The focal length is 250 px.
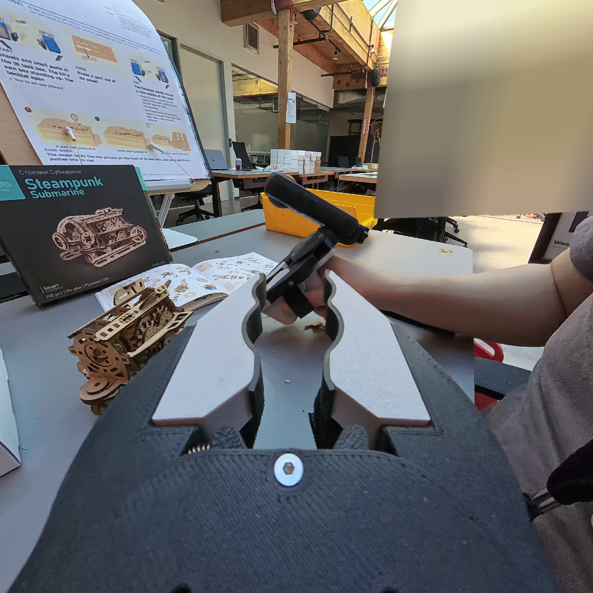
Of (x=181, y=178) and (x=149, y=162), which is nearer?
(x=149, y=162)

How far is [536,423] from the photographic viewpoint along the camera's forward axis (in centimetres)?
21.1

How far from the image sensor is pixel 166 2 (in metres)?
3.50

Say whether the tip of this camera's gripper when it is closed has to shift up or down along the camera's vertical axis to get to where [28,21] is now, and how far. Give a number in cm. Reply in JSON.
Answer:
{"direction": "up", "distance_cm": 37.9}

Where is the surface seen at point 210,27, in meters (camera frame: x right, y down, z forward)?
(-1.435, -4.468, 4.135)

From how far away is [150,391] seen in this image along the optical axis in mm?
70

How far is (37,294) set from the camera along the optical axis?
0.33 metres

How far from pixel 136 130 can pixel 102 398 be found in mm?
500

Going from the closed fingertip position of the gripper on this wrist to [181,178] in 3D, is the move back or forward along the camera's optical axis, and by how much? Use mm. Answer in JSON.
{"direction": "forward", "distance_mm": 380}

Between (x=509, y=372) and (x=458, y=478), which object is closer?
(x=458, y=478)

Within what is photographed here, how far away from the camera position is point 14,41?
34.5 centimetres

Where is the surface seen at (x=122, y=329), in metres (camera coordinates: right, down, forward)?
(-0.141, 0.026, 0.201)

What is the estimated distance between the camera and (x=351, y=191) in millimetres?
1975

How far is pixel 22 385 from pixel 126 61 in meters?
0.56

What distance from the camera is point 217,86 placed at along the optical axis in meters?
4.63

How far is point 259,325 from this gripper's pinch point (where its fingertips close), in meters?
0.05

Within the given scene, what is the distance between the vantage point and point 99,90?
423 mm

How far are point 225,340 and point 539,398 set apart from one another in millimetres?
283

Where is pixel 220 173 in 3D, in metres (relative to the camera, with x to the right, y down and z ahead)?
(-0.724, -1.180, 2.385)

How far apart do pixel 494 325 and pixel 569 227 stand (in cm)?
55.3

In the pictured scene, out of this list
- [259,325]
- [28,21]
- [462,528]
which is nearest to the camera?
[462,528]

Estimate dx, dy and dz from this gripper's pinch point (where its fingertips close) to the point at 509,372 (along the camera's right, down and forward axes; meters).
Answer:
(0.383, 0.151, 0.294)

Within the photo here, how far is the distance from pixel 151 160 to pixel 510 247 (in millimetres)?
4231

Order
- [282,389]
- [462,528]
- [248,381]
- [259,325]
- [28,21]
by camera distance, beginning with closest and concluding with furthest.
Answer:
[462,528] < [248,381] < [259,325] < [282,389] < [28,21]

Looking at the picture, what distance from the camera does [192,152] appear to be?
560mm

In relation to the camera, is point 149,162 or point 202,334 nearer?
point 202,334

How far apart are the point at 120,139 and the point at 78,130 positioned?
2.31 inches
